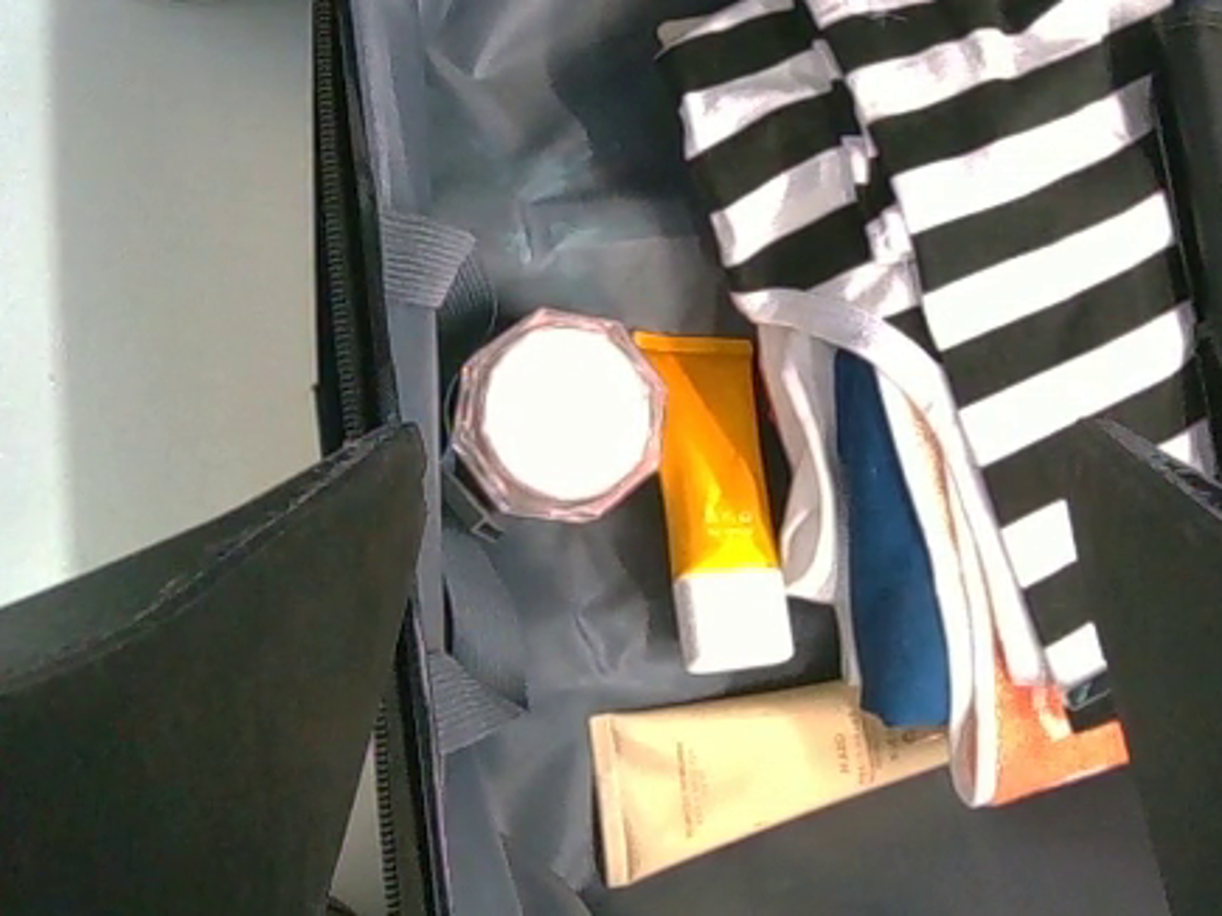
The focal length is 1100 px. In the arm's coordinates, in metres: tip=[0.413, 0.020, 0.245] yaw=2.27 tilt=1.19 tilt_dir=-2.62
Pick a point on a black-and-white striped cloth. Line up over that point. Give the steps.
Black-and-white striped cloth: pixel (925, 158)
Spot straight below the gripper: (476, 530)
Gap right in the image: about 0.117 m
Gap up in the image: about 0.111 m
Image right, in the arm's axes = (cos(yaw), sin(yaw)) = (cos(2.27), sin(2.27)) = (-0.644, 0.765)
Image up, in the arm's axes = (-sin(yaw), cos(yaw)) = (-0.765, -0.644)
Move = gap right * image right + gap up * image up = 0.117 * (-0.644, 0.765) + 0.111 * (-0.765, -0.644) = (-0.160, 0.018) m
Goal = tip + move = (0.413, 0.020) + (-0.160, 0.018) = (0.253, 0.038) m
Distance to move = sqrt((-0.160)^2 + 0.018^2) = 0.161 m
Already lined up (within 0.02 m)? 0.161 >= 0.02, so no
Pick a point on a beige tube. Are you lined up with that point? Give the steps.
Beige tube: pixel (695, 776)
Spot straight below the gripper: (476, 530)
Gap right in the image: about 0.075 m
Gap up in the image: about -0.077 m
Image right, in the arm's axes = (cos(yaw), sin(yaw)) = (cos(2.27), sin(2.27)) = (-0.644, 0.765)
Image up, in the arm's axes = (-sin(yaw), cos(yaw)) = (-0.765, -0.644)
Move = gap right * image right + gap up * image up = 0.075 * (-0.644, 0.765) + (-0.077) * (-0.765, -0.644) = (0.011, 0.107) m
Goal = tip + move = (0.413, 0.020) + (0.011, 0.107) = (0.424, 0.127) m
Distance to move = sqrt(0.011^2 + 0.107^2) = 0.108 m
Lined up (within 0.02 m)? 0.108 >= 0.02, so no
